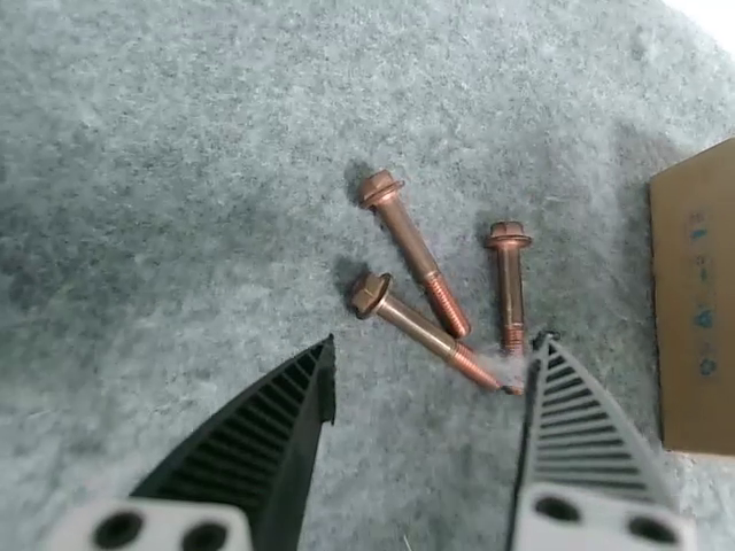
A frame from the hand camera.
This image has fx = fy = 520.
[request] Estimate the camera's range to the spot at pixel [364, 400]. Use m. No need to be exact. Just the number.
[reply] 0.20
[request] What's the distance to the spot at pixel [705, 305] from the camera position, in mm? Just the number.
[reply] 261
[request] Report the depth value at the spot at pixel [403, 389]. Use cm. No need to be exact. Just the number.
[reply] 21
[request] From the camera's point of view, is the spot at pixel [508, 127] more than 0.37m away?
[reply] no
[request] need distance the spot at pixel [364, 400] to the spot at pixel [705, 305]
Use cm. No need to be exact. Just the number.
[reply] 18
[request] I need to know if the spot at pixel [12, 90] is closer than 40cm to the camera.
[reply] yes
